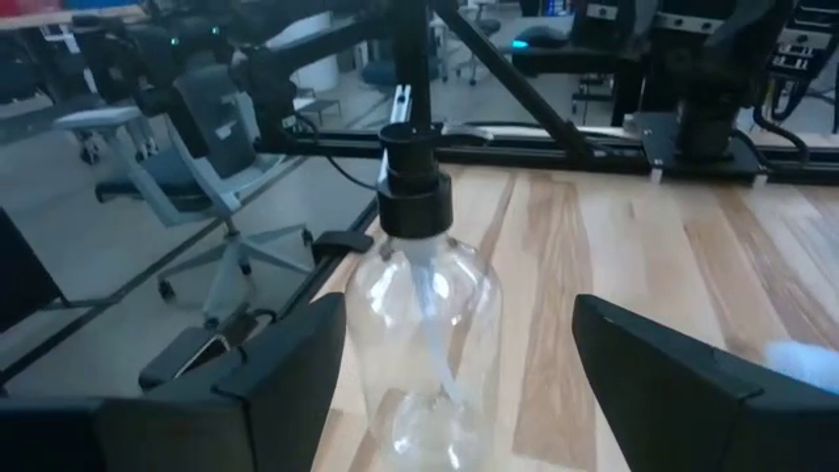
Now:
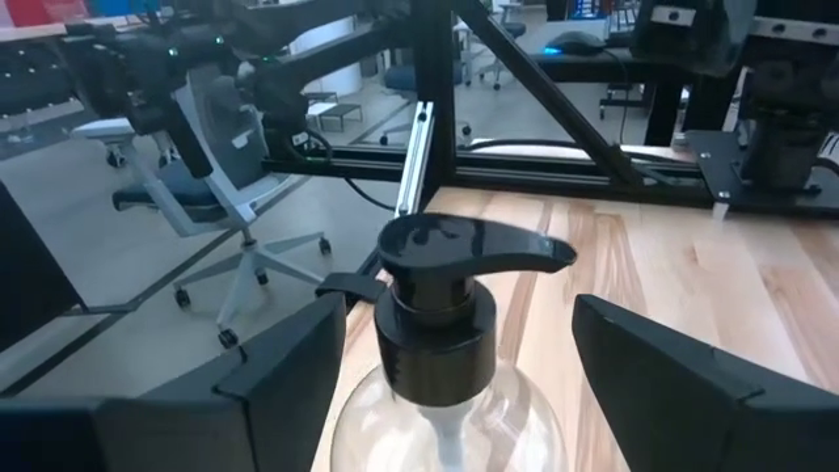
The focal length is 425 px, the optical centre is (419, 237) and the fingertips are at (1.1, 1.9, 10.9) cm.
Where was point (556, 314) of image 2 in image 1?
[517, 256]
